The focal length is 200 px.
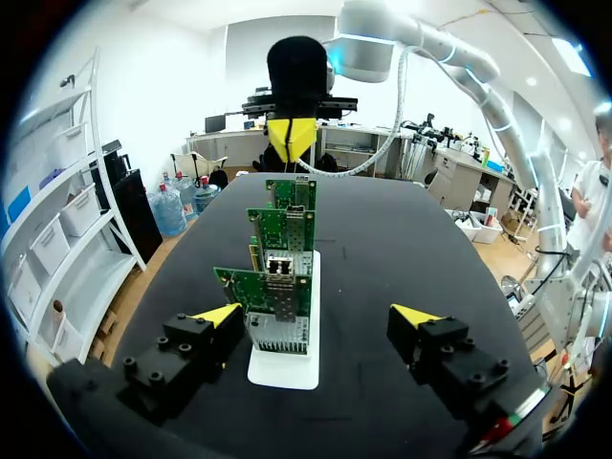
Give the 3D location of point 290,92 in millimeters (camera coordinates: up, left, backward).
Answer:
(166, 29, -193)

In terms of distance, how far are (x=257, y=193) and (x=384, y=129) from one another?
2.483 metres

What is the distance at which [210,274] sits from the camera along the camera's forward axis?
302 mm

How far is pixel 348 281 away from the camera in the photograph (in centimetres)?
31.0

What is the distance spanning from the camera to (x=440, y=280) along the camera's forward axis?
0.309 m

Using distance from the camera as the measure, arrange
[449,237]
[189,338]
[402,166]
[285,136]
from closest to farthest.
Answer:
[189,338]
[285,136]
[449,237]
[402,166]

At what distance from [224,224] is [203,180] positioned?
1.301 metres

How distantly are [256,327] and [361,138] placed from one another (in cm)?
286.3

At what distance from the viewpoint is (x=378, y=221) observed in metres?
0.456

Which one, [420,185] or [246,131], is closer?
[420,185]

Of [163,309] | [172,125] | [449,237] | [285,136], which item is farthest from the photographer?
[172,125]

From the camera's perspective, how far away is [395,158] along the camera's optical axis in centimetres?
260.5

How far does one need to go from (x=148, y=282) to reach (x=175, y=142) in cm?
179.5

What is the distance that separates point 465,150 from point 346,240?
306.0cm

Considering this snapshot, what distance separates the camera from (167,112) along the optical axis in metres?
1.583

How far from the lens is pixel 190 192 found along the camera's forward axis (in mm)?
1631

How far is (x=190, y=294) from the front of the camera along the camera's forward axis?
10.45 inches

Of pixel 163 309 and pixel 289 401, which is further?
pixel 163 309

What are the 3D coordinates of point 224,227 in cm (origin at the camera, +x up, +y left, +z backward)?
(1.5, 20.2, -41.5)

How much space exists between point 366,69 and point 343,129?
7.159ft

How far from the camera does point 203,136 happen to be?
207.7cm

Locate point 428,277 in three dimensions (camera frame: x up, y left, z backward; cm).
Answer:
(-8.0, -20.5, -31.5)
